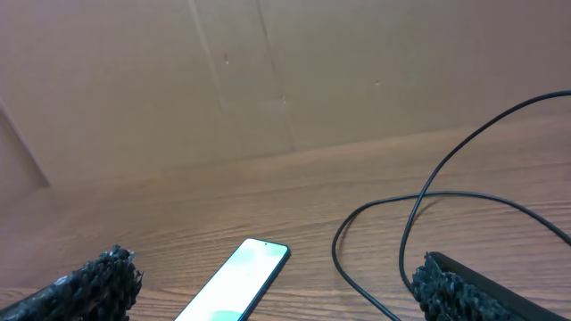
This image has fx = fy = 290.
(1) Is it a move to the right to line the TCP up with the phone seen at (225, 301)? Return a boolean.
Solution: False
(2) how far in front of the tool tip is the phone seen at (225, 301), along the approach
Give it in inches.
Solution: 5.9 inches
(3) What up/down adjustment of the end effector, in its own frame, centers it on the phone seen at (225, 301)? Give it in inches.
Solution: Down by 8.0 inches
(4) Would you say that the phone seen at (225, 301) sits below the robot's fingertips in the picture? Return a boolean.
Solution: True
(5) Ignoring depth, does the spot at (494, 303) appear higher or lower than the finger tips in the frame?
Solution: Lower
